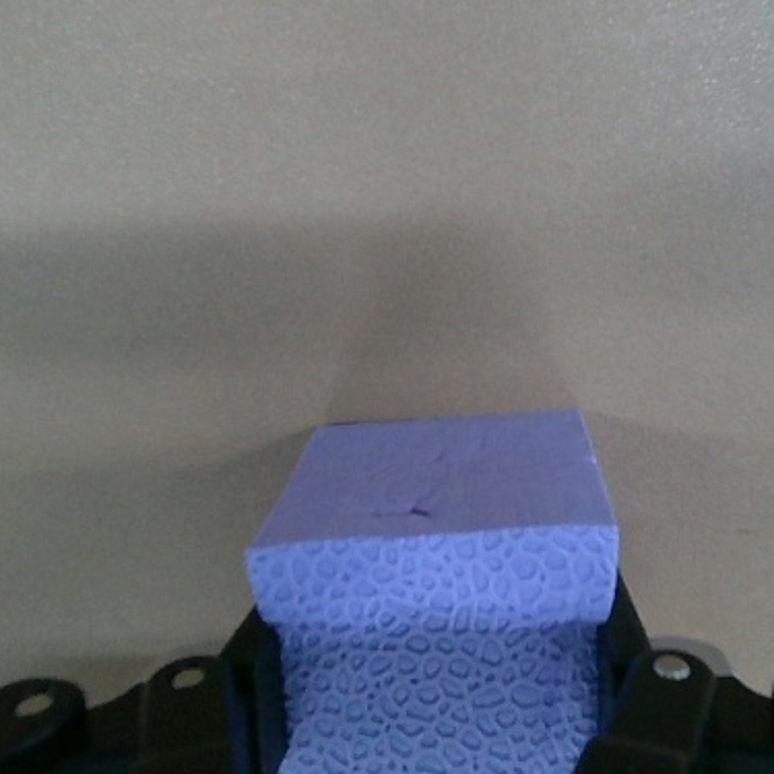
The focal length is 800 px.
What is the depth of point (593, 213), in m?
0.17
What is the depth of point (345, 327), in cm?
17.5
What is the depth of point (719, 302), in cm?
17.4
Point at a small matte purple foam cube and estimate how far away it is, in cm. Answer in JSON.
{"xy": [430, 562], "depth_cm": 12.7}
